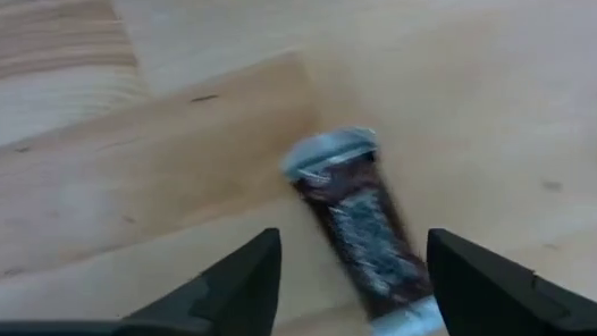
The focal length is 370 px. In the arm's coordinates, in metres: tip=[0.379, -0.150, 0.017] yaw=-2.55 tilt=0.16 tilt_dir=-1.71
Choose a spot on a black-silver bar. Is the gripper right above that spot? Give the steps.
Black-silver bar: pixel (361, 235)
Going straight down, the gripper lands at: (353, 238)
Error right in the picture ≈ 0.002 m
Error up in the picture ≈ 0.001 m
Picture right, in the arm's axes = (cos(yaw), sin(yaw)) = (cos(-2.55), sin(-2.55)) = (-0.830, -0.558)
Picture up, in the arm's axes = (-sin(yaw), cos(yaw)) = (0.558, -0.830)
Move = error right × picture right + error up × picture up = 0.002 × (-0.830, -0.558) + 0.001 × (0.558, -0.830) = (-0.001, -0.002) m
Target = tip + move = (0.379, -0.150) + (-0.001, -0.002) = (0.378, -0.152) m
Distance to move = √((-0.001)² + (-0.002)²) = 0.002 m
Lined up (within 0.02 m)? 0.002 < 0.02, so yes
